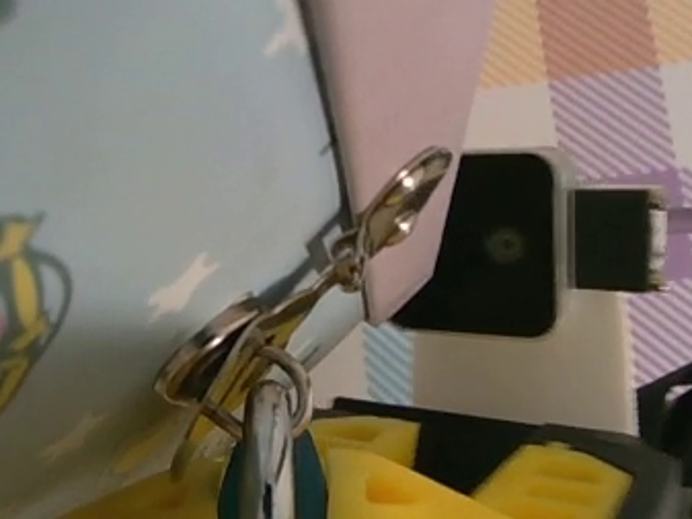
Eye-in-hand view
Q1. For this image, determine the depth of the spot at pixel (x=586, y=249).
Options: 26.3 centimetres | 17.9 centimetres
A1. 17.9 centimetres

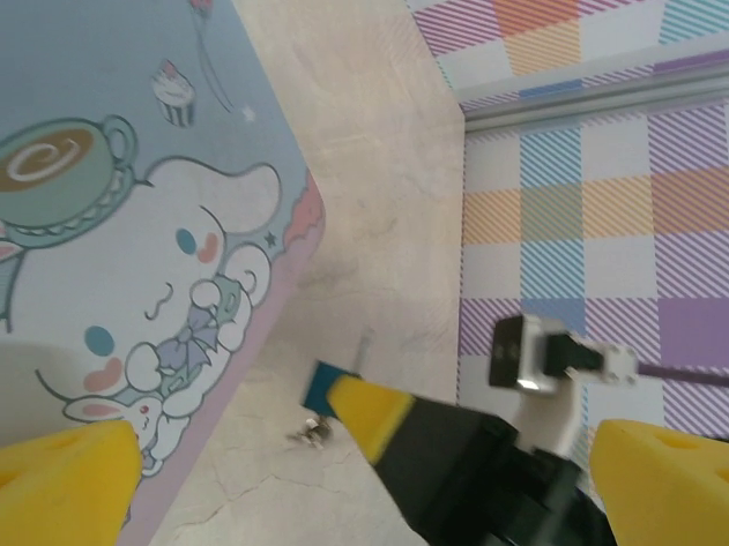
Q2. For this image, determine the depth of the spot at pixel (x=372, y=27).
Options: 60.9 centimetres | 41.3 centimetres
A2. 41.3 centimetres

